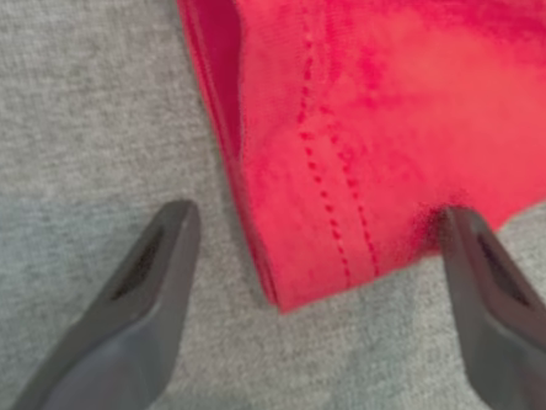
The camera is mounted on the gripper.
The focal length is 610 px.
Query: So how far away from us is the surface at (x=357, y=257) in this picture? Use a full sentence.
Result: In this image, the depth of the surface at (x=357, y=257) is roughly 10.6 cm.
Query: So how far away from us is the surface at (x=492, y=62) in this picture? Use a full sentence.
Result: In this image, the depth of the surface at (x=492, y=62) is roughly 11.3 cm.
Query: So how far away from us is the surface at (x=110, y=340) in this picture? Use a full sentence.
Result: In this image, the depth of the surface at (x=110, y=340) is roughly 7.8 cm.
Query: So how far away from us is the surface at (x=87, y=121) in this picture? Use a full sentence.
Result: In this image, the depth of the surface at (x=87, y=121) is roughly 9.5 cm.
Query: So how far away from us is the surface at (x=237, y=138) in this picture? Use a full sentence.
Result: In this image, the depth of the surface at (x=237, y=138) is roughly 10.1 cm.
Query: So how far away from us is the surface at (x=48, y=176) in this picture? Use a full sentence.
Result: In this image, the depth of the surface at (x=48, y=176) is roughly 9.4 cm.
